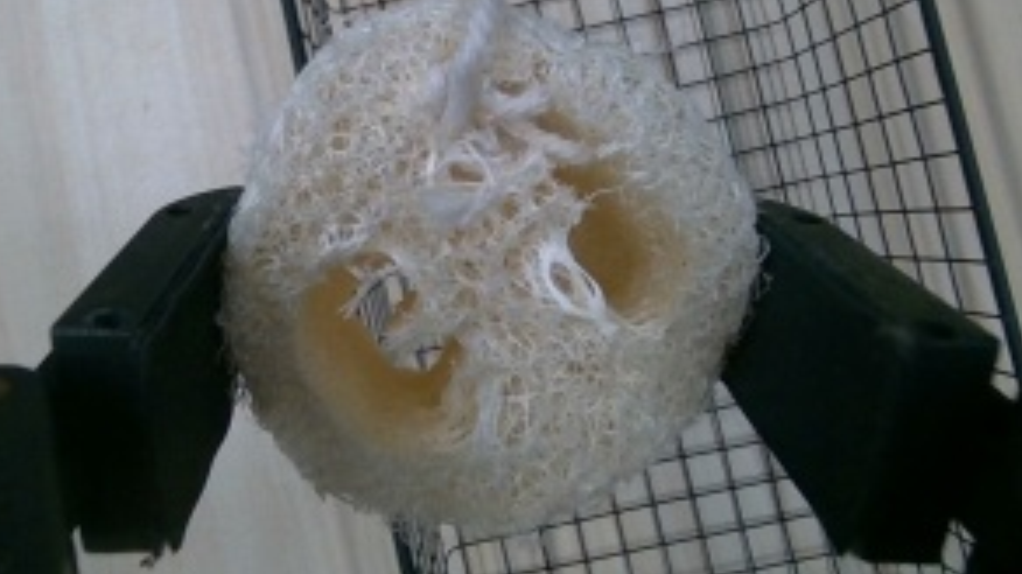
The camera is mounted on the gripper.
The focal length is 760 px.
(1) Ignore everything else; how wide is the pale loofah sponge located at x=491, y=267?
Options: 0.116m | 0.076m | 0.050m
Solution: 0.050m
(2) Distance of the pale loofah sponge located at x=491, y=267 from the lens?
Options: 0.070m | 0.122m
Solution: 0.070m
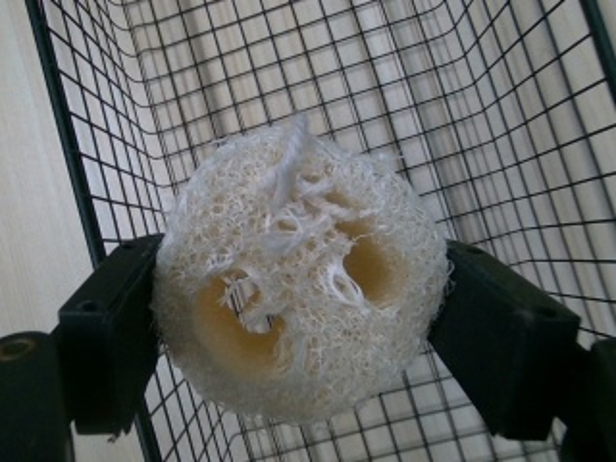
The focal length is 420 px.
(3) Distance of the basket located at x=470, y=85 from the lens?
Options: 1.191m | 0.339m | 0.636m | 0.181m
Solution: 0.181m
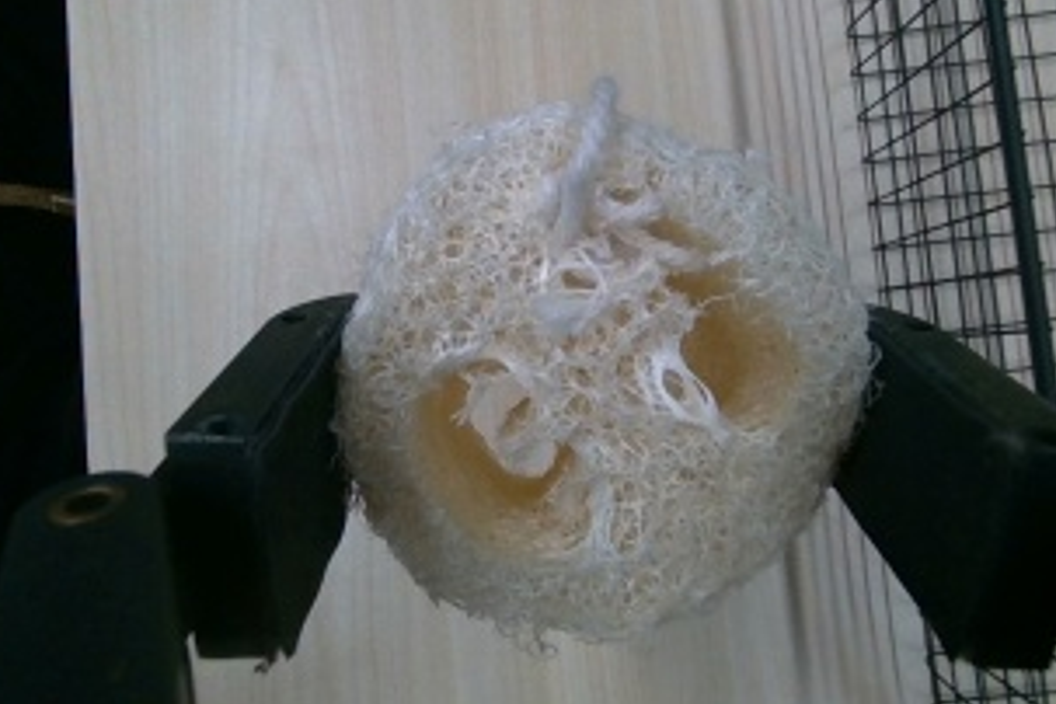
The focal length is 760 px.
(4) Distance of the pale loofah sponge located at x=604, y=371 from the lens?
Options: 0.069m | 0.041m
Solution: 0.069m
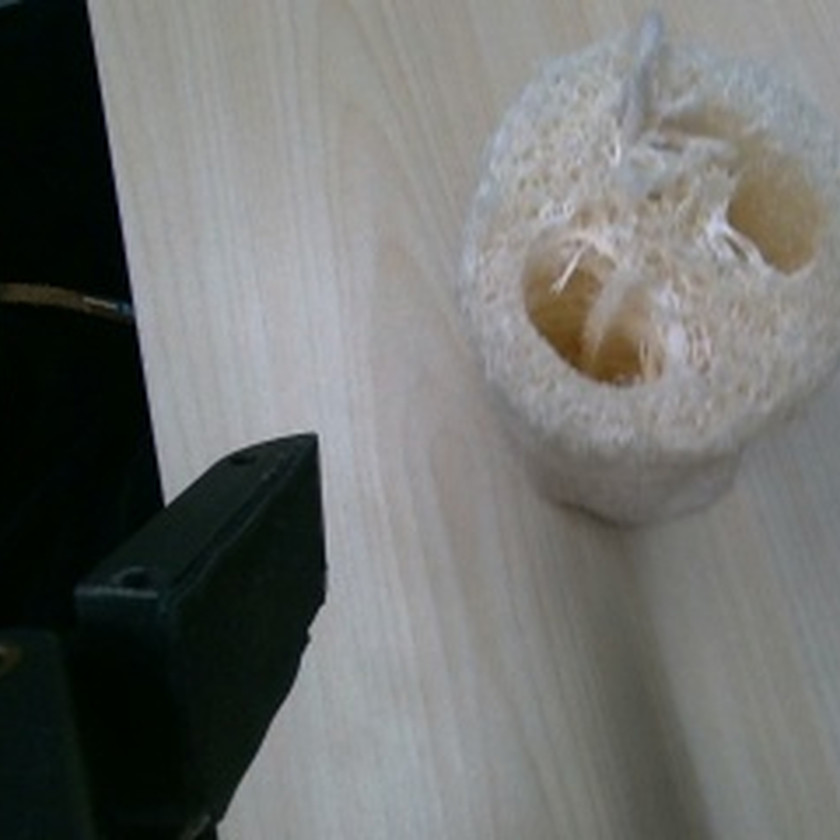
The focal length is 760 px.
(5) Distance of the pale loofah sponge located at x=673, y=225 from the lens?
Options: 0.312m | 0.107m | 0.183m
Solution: 0.107m
